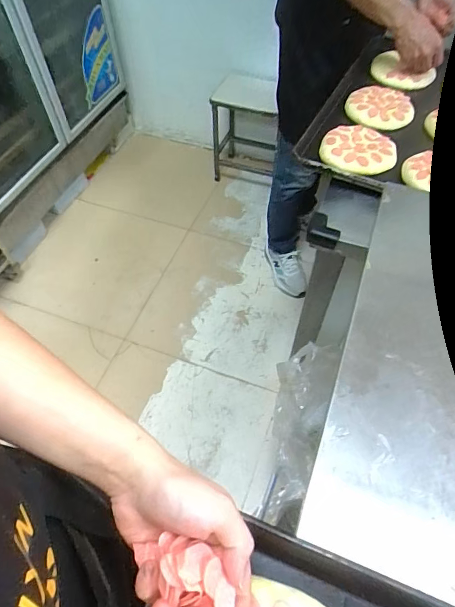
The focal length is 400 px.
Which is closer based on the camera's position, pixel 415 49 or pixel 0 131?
pixel 415 49

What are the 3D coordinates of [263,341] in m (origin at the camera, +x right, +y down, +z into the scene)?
(0.131, 0.139, 1.477)

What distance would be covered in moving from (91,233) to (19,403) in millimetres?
1641

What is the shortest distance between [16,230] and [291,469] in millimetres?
1402

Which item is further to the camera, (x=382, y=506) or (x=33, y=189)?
(x=33, y=189)

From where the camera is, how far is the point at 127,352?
1465mm

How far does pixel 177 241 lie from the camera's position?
69.30 inches

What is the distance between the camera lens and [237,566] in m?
0.252

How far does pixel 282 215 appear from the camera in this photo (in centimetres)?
146.6

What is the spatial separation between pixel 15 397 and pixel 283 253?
4.696 ft

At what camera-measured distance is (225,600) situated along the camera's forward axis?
250 mm

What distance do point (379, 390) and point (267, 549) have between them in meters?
0.202

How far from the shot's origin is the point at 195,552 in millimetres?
252

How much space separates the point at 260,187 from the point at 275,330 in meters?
0.795

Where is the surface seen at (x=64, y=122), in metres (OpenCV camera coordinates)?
(-0.657, -0.729, 1.631)

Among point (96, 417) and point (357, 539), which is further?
point (357, 539)

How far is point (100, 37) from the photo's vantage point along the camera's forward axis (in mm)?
1726

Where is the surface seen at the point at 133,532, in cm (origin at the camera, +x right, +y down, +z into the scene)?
(-6.2, 15.2, 26.9)

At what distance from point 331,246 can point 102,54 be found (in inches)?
62.41

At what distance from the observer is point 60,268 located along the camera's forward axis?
1.674 metres

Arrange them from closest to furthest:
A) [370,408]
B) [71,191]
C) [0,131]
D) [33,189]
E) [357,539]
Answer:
[357,539]
[370,408]
[0,131]
[33,189]
[71,191]

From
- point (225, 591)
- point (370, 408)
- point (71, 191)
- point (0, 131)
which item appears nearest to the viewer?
point (225, 591)

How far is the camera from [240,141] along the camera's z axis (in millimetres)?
2049
